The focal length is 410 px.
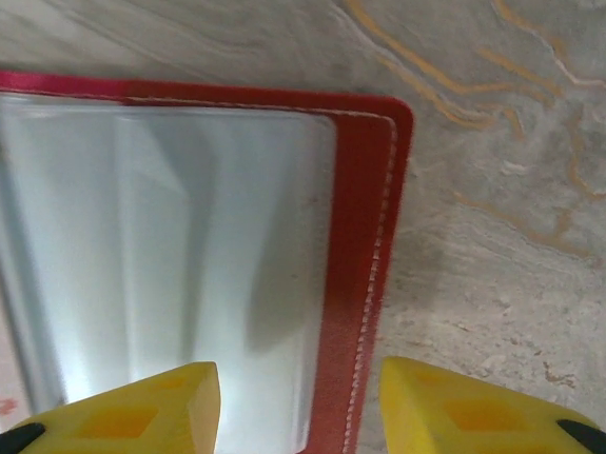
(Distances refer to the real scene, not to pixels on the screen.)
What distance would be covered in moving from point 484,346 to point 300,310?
0.06 meters

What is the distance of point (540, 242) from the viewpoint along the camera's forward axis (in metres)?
0.10

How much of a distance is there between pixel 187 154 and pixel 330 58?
0.04 m

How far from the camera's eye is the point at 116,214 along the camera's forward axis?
3.57 inches

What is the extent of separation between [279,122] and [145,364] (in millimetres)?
72

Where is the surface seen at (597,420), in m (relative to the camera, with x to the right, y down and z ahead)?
(0.095, 0.063, 0.134)

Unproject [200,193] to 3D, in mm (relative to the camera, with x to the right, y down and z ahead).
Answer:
(-23, -7, 90)

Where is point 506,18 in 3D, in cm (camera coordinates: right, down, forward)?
(4.1, -4.2, 8.3)

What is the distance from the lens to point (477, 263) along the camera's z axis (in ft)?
0.35

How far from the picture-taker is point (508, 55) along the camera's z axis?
8.6 cm

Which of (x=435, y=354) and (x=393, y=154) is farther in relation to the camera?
(x=435, y=354)

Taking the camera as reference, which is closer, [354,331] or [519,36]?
[519,36]

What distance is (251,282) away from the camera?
0.10 metres

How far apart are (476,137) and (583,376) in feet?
0.28

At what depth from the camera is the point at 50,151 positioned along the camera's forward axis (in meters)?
0.08

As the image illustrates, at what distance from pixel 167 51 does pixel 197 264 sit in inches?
1.85

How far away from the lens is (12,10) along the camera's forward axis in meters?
0.08

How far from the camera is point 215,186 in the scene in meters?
0.09

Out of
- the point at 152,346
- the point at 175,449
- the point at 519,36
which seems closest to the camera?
the point at 175,449

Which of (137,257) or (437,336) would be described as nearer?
(137,257)

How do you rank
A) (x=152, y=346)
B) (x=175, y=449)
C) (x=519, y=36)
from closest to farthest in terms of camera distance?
1. (x=175, y=449)
2. (x=519, y=36)
3. (x=152, y=346)

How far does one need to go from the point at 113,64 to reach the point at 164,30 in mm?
13

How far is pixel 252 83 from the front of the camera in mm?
85
